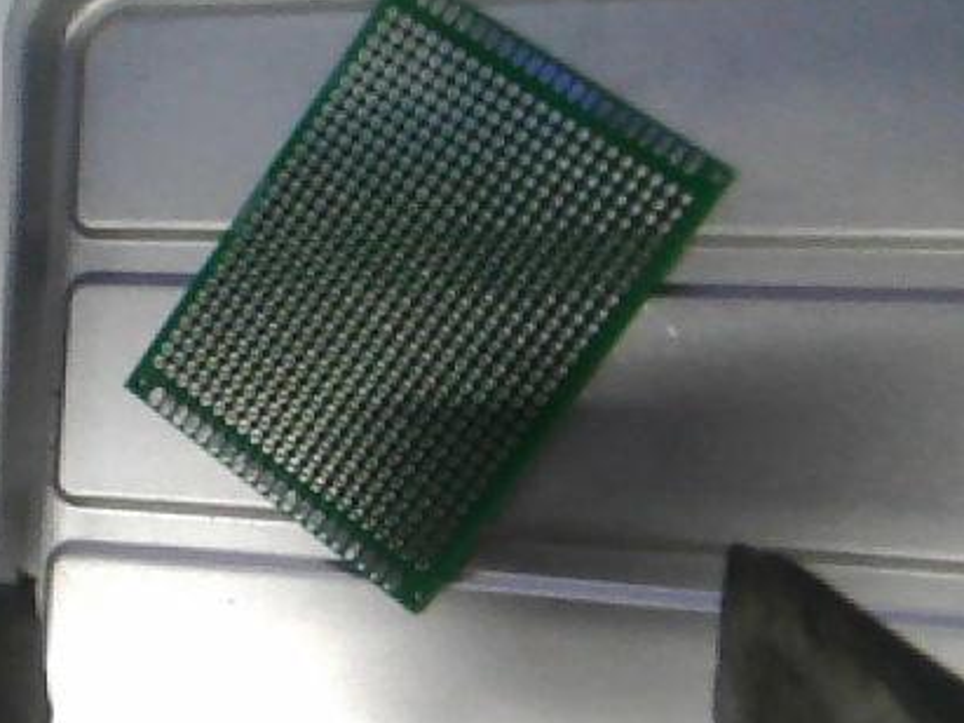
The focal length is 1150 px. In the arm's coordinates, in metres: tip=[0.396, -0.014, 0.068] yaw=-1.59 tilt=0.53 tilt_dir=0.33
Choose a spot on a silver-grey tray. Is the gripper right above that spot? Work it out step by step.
Silver-grey tray: pixel (864, 388)
Where the gripper would land: (464, 601)
Offset right in the image ≈ 0.057 m
Offset up in the image ≈ 0.029 m
Image right, in the arm's axes = (cos(yaw), sin(yaw)) = (cos(-1.59), sin(-1.59)) = (-0.019, -1.000)
Image up, in the arm's axes = (-sin(yaw), cos(yaw)) = (1.000, -0.019)
Move = offset right × image right + offset up × image up = 0.057 × (-0.019, -1.000) + 0.029 × (1.000, -0.019) = (0.028, -0.058) m
New position = tip + move = (0.396, -0.014) + (0.028, -0.058) = (0.424, -0.072) m
Distance to move = √(0.028² + (-0.058)²) = 0.064 m
Lined up (within 0.02 m)? 0.064 ≥ 0.02, so no
